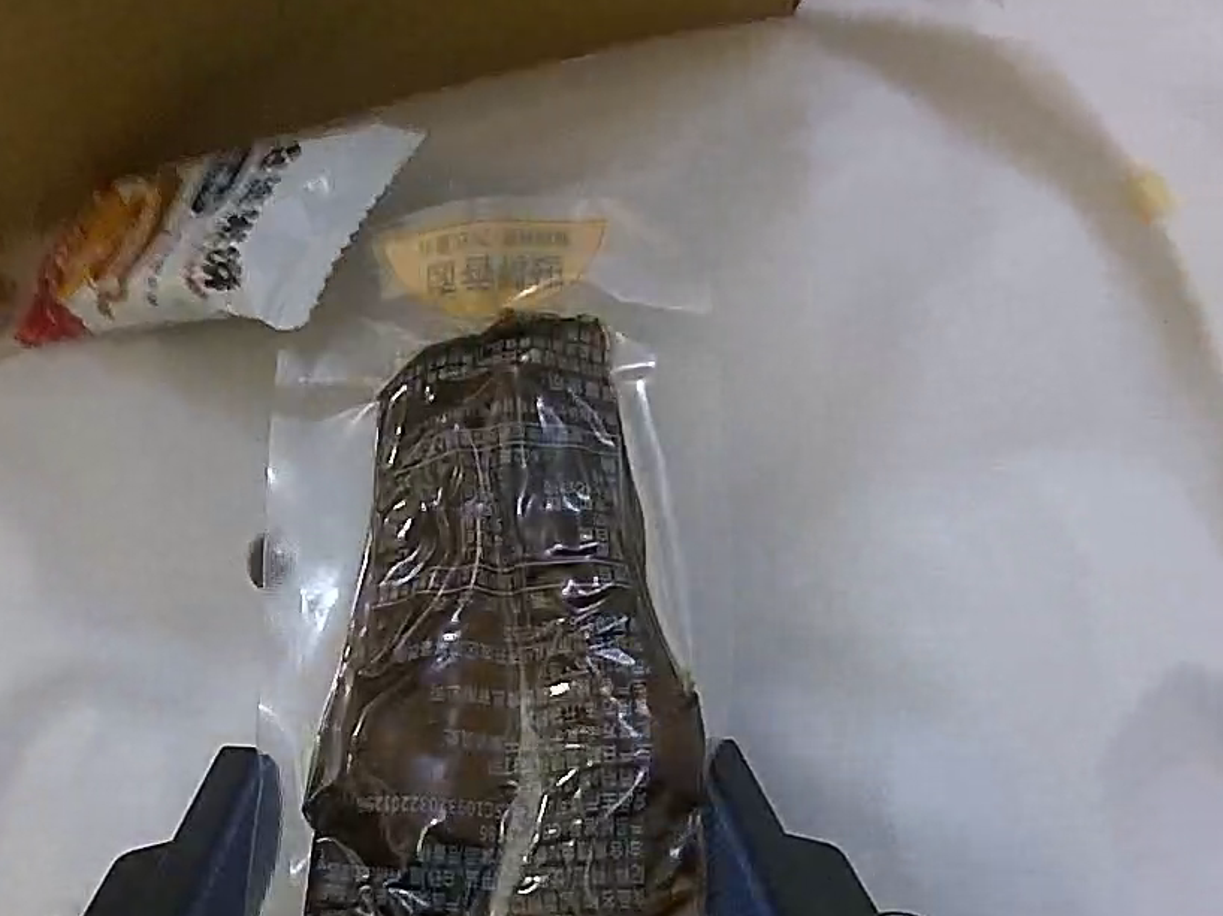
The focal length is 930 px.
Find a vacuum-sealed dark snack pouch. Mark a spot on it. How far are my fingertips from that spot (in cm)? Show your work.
Where the fingertips would meet: at (484, 785), depth ≈ 12.9 cm
Vacuum-sealed dark snack pouch: at (501, 674), depth ≈ 11.2 cm
Forward = object depth − fingertip depth = 11.2 − 12.9 = -1.7 cm
Right of the fingertips ≈ 0.2 cm
Down from the fingertips ≈ -1.9 cm
Total distance = √(forward² + right² + down²) = √((-1.7)² + 0.2² + (-1.9)²) = 2.6 cm
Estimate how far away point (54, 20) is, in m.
0.144
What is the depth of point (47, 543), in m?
0.198
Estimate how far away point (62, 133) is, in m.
0.187
